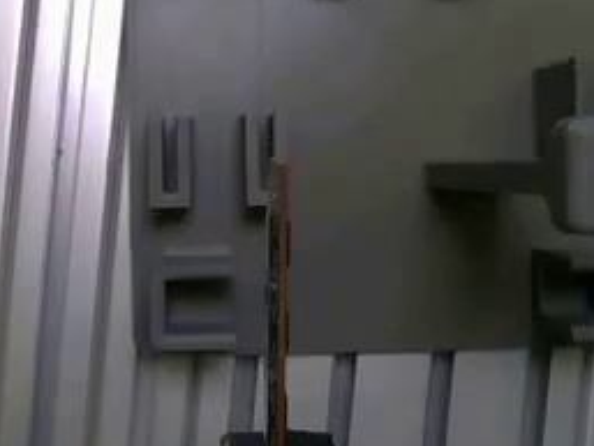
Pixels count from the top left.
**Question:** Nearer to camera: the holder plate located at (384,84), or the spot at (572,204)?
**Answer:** The spot at (572,204).

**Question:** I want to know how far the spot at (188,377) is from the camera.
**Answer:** The spot at (188,377) sits about 14.3 inches away.

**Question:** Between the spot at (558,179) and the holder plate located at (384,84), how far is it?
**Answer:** Roughly 5.4 inches.

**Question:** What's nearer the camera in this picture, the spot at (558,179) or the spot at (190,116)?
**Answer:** Going with the spot at (558,179).

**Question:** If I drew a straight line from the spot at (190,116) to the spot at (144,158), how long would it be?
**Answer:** It's about 0.9 inches.

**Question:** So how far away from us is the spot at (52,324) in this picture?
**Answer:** The spot at (52,324) sits about 14.0 inches away.

